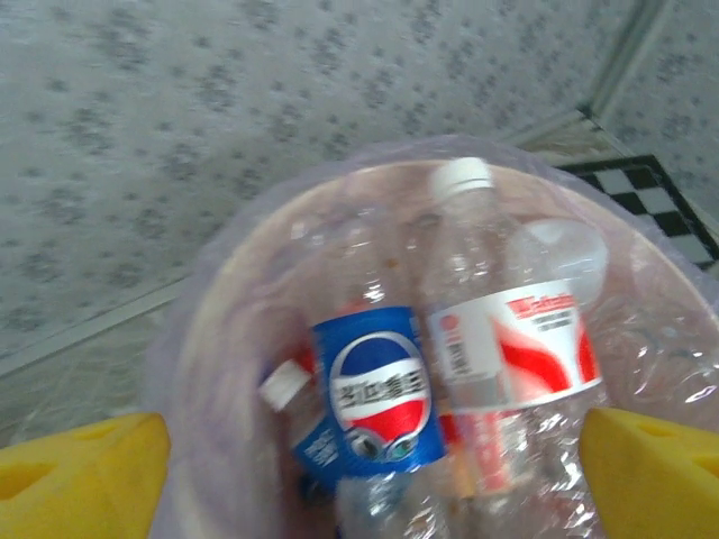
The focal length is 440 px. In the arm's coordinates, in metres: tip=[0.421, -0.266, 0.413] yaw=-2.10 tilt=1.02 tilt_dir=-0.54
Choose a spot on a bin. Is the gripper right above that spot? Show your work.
Bin: at (215, 337)
Spot straight below the gripper: (367, 501)
Offset right in the picture ≈ -0.074 m
Offset up in the picture ≈ 0.067 m
Picture right, in the arm's axes = (cos(yaw), sin(yaw)) = (cos(-2.10), sin(-2.10)) = (-0.505, -0.863)
Picture up, in the arm's axes = (-sin(yaw), cos(yaw)) = (0.863, -0.505)
Move = offset right * picture right + offset up * picture up = -0.074 * (-0.505, -0.863) + 0.067 * (0.863, -0.505) = (0.095, 0.030) m
New position = tip + move = (0.421, -0.266) + (0.095, 0.030) = (0.516, -0.236) m
Length of the move = sqrt(0.095^2 + 0.030^2) = 0.100 m
Lined up (within 0.02 m)? 0.100 >= 0.02, so no
